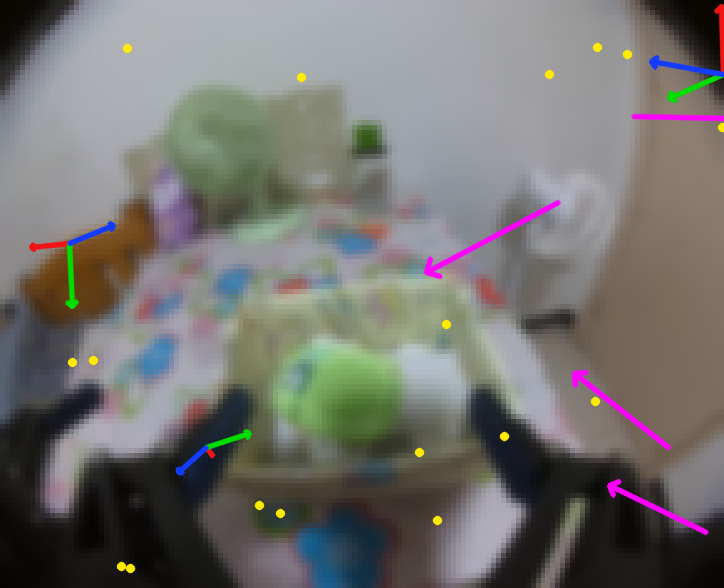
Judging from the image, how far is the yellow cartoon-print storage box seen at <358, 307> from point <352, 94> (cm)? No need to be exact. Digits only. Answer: 54
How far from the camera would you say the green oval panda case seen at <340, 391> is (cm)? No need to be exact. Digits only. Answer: 19
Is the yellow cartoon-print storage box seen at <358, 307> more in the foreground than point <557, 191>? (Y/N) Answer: Y
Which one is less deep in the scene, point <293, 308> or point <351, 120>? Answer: point <293, 308>
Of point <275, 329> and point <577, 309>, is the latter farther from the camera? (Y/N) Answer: Y
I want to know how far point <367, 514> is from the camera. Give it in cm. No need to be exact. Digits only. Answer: 18
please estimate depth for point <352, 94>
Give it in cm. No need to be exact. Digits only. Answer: 49
